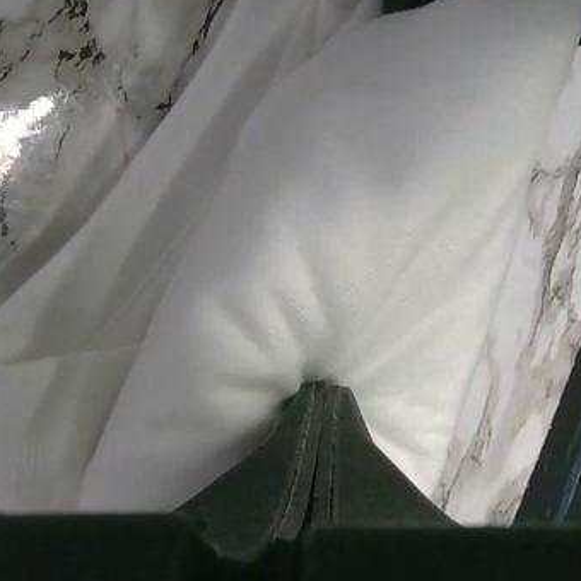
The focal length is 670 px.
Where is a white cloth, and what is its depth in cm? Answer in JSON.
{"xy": [310, 223], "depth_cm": 12.3}
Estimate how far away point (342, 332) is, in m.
0.132
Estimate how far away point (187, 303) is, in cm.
12.4
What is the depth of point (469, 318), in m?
0.147
